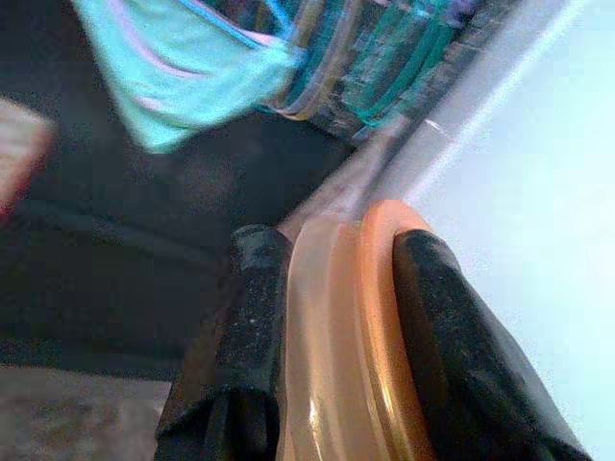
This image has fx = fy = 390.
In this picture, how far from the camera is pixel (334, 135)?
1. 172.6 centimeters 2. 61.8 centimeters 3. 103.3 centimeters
2. 61.8 centimeters
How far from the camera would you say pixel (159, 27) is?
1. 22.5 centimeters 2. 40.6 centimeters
2. 40.6 centimeters
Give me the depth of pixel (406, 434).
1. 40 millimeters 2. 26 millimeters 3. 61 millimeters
3. 61 millimeters
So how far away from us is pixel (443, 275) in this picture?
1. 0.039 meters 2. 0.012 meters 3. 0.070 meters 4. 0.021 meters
3. 0.070 meters
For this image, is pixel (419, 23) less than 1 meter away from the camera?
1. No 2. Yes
2. Yes
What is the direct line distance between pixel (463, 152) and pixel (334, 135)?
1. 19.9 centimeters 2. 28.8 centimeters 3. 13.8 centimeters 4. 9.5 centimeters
1. 19.9 centimeters
